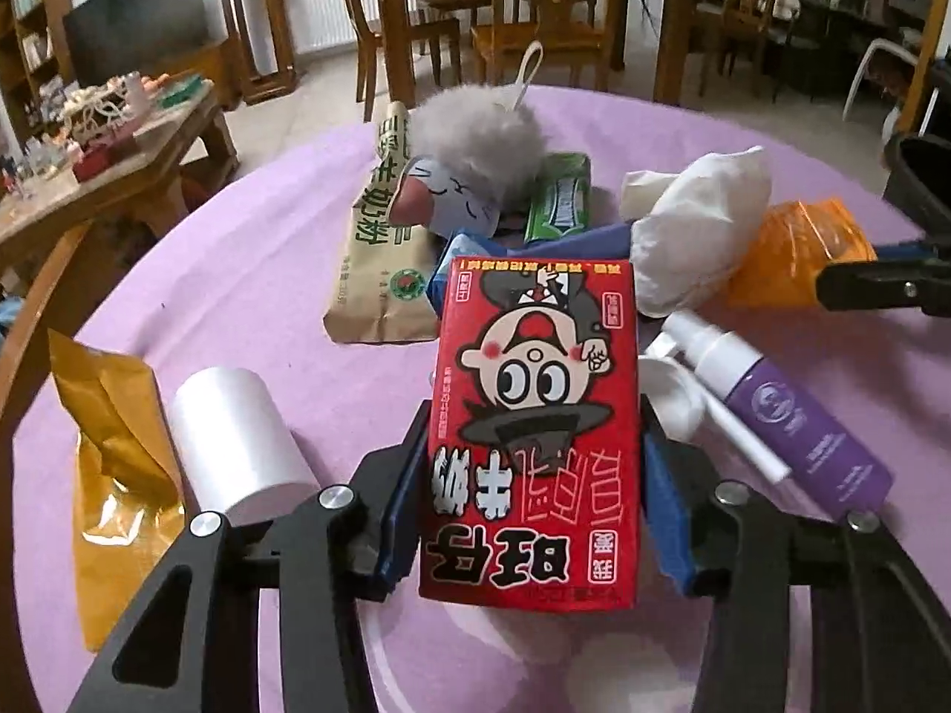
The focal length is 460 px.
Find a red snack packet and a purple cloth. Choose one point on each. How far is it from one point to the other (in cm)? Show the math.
Red snack packet: at (535, 412), depth ≈ 10.7 cm
Purple cloth: at (477, 687), depth ≈ 10.0 cm
Offset in the image plane ≈ 9.1 cm
Depth offset = 10.7 − 10.0 = 0.7 cm
Total distance = √(offset in the image plane² + depth offset²) = √(9.1² + 0.7²) = 9.1 cm
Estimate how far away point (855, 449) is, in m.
0.13
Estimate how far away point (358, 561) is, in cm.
6.6
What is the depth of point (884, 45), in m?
1.99
